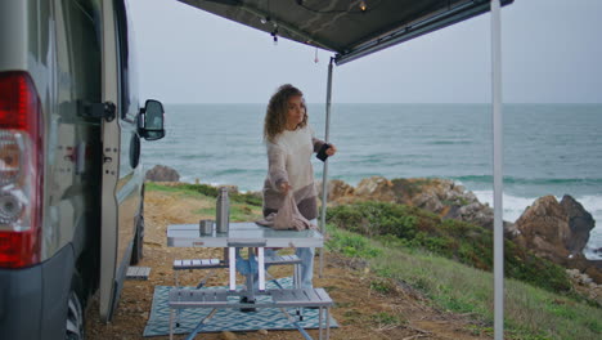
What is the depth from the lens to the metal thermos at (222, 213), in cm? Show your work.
Edge pixels: (223, 187), (222, 234)
Actual span parallel to the image plane ≈ 28.9 cm
Apparent span = √((223 - 222)² + (234 - 187)²) = 47 px
Focal length ≈ 660 px
Distance = focal length · actual span / apparent span = 660 · 28.9 / 47 = 405.8 cm
